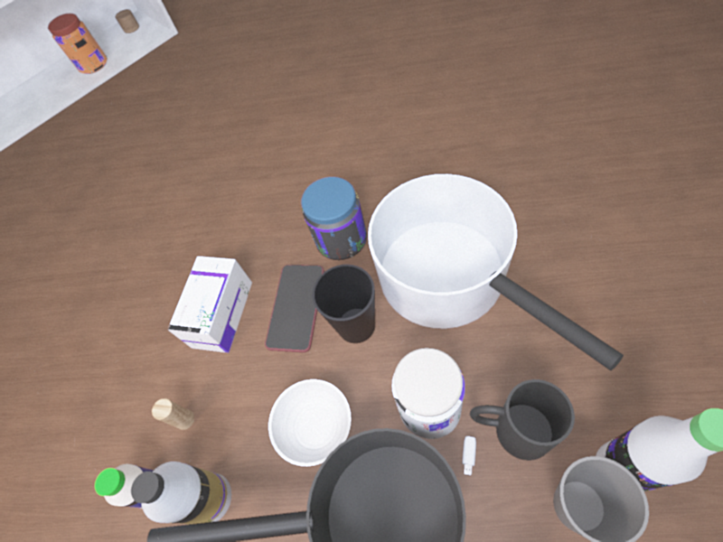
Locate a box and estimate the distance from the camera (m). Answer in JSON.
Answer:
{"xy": [211, 304], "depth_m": 0.673}

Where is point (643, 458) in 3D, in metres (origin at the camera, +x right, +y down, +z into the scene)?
(0.269, 0.179, 0.439)

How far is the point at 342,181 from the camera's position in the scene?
70.4cm

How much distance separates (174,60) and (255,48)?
20.6cm

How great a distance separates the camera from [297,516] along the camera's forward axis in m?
0.499

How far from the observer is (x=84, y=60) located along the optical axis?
3.634 ft

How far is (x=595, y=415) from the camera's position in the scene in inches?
23.35

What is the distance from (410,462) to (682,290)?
1.501 feet

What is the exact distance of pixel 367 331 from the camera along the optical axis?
65.9 centimetres

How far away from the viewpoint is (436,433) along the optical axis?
0.571 metres

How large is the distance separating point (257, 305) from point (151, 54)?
2.674 ft

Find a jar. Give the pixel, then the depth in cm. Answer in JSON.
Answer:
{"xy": [334, 218], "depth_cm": 67.2}

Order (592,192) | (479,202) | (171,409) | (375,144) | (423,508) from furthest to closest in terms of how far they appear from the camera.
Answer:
(375,144) > (592,192) > (479,202) > (171,409) > (423,508)

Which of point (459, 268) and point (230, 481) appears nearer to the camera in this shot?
point (230, 481)

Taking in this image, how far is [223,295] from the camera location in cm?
68.4

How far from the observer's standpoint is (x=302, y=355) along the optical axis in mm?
695

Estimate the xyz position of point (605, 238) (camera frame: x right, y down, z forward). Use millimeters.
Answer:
(381, -50, 717)

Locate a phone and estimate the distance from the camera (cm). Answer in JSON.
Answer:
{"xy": [294, 310], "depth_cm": 72.6}

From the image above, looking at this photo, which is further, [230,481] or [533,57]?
[533,57]

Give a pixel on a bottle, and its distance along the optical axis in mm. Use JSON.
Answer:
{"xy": [667, 448], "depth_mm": 413}

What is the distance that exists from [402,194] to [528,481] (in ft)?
1.383
